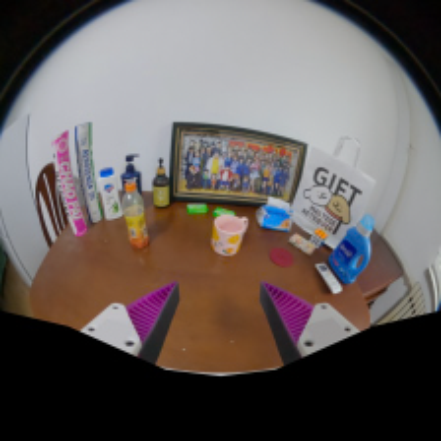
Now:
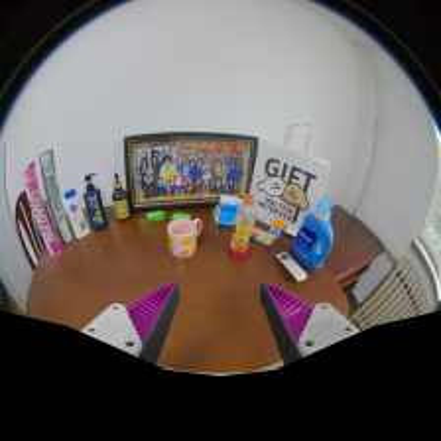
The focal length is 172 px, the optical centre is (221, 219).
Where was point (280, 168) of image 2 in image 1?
[329, 178]
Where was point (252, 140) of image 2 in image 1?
[302, 146]
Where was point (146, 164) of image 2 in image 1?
[193, 154]
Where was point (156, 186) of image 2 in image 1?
[201, 177]
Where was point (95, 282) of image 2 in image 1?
[123, 269]
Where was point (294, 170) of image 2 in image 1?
[341, 182]
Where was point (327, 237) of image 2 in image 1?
[365, 253]
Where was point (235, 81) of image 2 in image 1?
[288, 84]
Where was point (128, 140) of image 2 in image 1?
[177, 127]
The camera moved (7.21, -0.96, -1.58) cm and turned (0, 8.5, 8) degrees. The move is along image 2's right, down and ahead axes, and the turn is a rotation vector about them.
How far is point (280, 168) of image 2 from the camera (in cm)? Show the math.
Same point in image 1: (329, 178)
Lens distortion: too large to triangulate
Depth ≈ 63.2 cm
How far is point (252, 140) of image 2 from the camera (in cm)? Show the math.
Same point in image 1: (302, 146)
Lens distortion: too large to triangulate
Depth ≈ 74.7 cm
